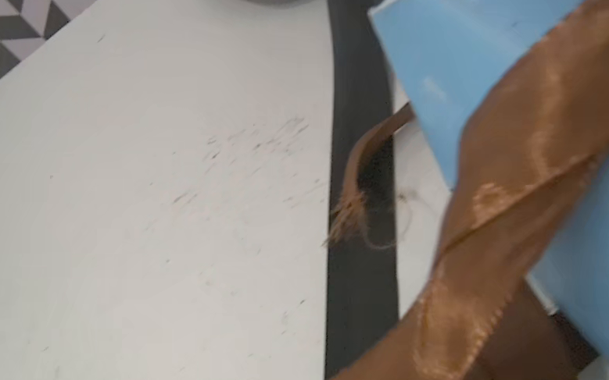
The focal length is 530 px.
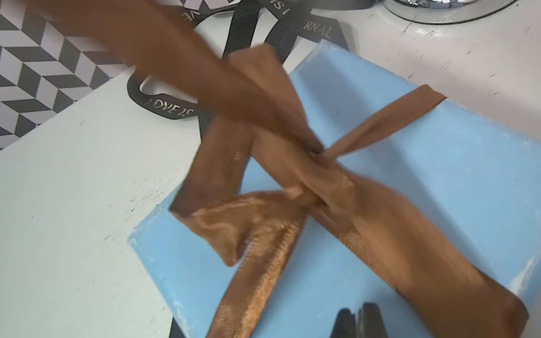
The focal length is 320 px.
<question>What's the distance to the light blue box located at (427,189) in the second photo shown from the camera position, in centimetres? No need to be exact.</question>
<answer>About 11 centimeters</answer>
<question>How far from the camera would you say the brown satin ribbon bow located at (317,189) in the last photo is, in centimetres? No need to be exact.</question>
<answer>About 12 centimeters</answer>
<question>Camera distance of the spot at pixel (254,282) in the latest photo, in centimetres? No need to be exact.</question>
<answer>About 12 centimeters</answer>
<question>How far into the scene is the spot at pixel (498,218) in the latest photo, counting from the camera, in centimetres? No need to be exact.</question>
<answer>About 10 centimeters</answer>
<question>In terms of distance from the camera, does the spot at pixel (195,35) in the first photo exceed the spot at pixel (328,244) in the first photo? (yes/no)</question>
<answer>Yes</answer>
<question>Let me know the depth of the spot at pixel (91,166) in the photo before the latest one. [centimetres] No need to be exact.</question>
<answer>About 28 centimeters</answer>
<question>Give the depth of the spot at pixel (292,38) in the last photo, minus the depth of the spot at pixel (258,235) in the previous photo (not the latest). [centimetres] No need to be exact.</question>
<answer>10 centimeters</answer>
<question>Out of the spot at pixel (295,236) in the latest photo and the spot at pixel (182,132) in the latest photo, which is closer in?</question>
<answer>The spot at pixel (295,236) in the latest photo</answer>
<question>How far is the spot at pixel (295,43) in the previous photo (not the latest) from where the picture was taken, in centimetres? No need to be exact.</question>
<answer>About 27 centimeters</answer>
